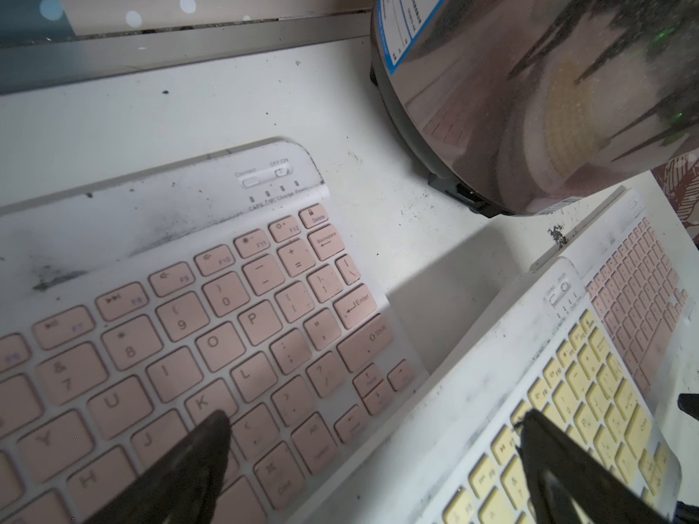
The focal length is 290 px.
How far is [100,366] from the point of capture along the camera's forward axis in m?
0.107

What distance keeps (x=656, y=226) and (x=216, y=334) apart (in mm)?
474

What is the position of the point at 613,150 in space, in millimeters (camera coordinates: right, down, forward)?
(121, -48, 124)

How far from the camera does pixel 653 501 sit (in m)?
0.148

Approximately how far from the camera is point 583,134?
0.400ft

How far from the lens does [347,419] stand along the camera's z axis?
0.133 metres

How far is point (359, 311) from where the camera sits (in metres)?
0.149

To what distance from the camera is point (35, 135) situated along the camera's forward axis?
0.117m

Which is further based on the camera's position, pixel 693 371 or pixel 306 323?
pixel 693 371

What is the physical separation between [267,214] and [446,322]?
114 mm

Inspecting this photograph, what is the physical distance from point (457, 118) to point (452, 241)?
0.076m

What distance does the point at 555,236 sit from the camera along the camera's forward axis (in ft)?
0.787

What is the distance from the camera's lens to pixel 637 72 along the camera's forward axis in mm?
98

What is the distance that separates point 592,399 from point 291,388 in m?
0.160

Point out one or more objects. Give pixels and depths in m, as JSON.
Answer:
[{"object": "steel rice cooker", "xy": [569, 91], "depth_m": 0.111}]

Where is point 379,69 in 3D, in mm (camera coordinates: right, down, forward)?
(17, -101, 163)

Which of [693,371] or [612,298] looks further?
[693,371]
